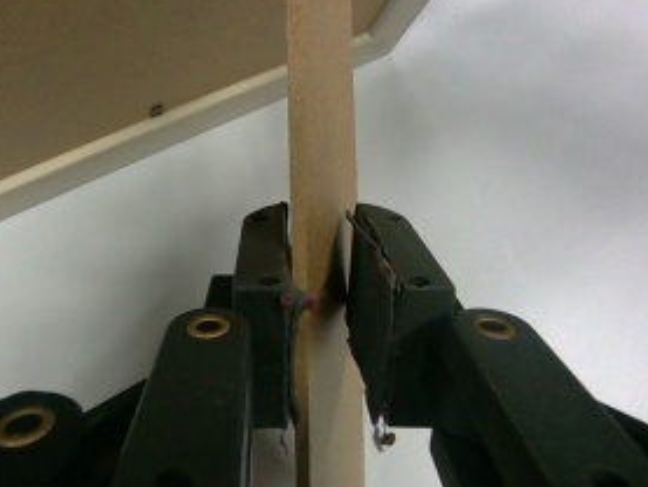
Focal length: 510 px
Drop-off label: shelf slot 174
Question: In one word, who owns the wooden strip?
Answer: Unknown

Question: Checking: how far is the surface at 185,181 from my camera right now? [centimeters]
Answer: 19.7

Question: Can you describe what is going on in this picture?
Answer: Two dark gripper fingers with worn, ragged pads are on either side of a narrow strip of light wood that runs up the middle of the view. Behind it is a pale, plain surface, and at the upper left is part of a brown panel with an off-white edge.

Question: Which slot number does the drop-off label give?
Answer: Slot 174

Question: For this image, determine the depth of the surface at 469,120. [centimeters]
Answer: 23.5

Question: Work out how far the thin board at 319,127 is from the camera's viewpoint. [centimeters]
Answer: 8.9

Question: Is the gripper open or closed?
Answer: Closed around a wooden strip

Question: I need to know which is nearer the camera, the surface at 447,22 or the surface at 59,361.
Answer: surface at 59,361

